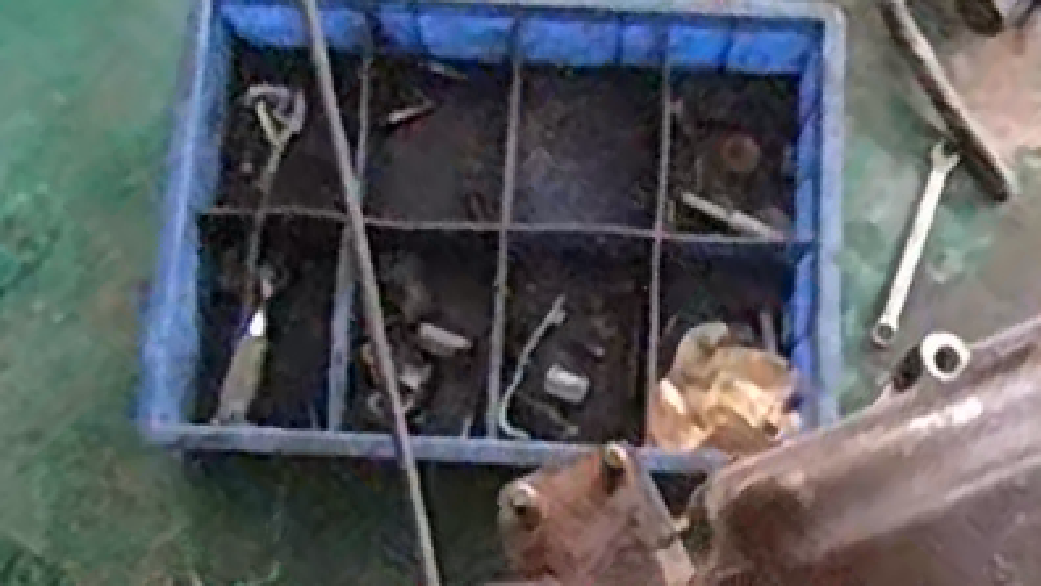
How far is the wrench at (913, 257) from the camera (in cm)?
107.5
